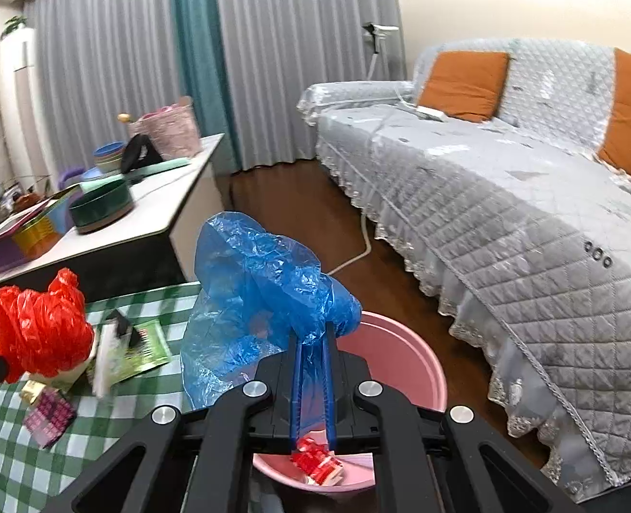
* **the surface at [362, 415] camera distance:** 2.8 in
* **est. distance the surface at [289, 189] to the surface at [101, 433]:** 63.5 in
* **the surface at [101, 433] depth from viewpoint:** 8.3 in
* **direct distance the surface at [366, 130]–the surface at [110, 441]:** 40.6 in
* **the surface at [157, 95] distance from lens:** 66.5 in
* **the surface at [289, 189] z distance from camera:** 67.4 in
* **the surface at [422, 64] z distance from camera:** 57.2 in
